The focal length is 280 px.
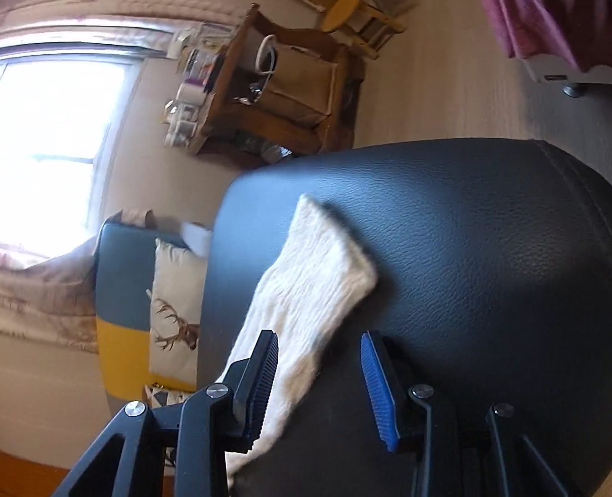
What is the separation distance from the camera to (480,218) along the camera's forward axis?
99mm

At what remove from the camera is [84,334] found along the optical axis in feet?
3.158

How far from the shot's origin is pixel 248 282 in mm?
314

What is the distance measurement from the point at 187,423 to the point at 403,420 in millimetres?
62

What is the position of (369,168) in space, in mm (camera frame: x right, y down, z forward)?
(38, -49, 163)

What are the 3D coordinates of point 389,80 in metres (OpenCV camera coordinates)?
(0.310, -0.643, 0.903)

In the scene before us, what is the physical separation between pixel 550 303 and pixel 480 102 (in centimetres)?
76.1

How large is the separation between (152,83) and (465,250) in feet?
4.953

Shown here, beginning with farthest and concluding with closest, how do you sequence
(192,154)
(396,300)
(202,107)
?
(192,154)
(202,107)
(396,300)

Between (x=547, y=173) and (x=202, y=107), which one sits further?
(x=202, y=107)

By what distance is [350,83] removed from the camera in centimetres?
103.8

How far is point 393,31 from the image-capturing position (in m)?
0.900

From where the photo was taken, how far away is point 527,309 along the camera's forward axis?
76 mm

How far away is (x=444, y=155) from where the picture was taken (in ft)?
0.383

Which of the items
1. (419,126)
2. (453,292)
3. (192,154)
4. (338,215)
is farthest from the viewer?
(192,154)

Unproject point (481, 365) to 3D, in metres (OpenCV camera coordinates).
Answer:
(0.069, 0.046, 0.088)

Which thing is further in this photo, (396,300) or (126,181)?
(126,181)

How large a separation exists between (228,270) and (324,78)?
0.878 meters

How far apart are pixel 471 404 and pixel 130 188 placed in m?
1.380

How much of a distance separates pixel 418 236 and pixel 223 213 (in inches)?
14.83

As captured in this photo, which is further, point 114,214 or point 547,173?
point 114,214

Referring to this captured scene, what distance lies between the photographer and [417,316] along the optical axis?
12.1 cm

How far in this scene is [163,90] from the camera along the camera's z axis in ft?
3.588
